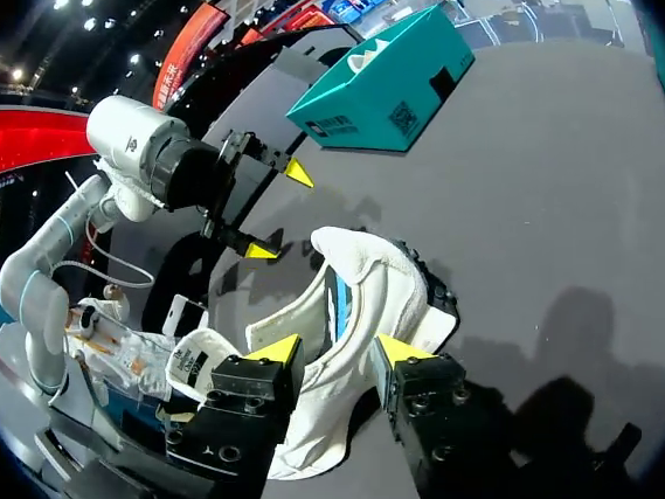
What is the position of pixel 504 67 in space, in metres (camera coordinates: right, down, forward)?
(0.291, -0.311, 0.257)

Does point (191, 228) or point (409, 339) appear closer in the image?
point (409, 339)

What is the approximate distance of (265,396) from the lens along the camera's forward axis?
0.072m

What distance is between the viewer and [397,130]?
329 millimetres

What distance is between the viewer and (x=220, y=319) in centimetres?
59.8

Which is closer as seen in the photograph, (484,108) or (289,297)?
(484,108)

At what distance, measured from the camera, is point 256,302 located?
18.86 inches

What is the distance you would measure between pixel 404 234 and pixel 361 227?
81 mm

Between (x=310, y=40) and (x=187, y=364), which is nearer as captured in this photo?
(x=187, y=364)

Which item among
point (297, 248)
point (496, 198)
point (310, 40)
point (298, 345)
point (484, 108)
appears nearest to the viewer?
point (298, 345)

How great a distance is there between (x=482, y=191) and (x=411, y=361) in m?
0.214

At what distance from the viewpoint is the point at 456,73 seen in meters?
0.325

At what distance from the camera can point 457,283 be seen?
199 millimetres

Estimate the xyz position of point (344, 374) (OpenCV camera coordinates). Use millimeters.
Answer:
(7, 81, 147)

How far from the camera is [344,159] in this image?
0.508 meters

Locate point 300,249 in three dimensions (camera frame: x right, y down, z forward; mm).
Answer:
(-57, 0, 445)

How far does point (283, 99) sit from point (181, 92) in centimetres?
107.8

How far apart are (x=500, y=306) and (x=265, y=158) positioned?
0.268m

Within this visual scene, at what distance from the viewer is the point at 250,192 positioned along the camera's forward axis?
2402mm

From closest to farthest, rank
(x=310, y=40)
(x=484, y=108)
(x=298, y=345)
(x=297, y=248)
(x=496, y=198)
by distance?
(x=298, y=345)
(x=496, y=198)
(x=484, y=108)
(x=297, y=248)
(x=310, y=40)

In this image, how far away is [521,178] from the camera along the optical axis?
0.185 m

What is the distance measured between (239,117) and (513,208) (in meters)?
2.541

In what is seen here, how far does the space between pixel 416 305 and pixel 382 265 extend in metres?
0.039
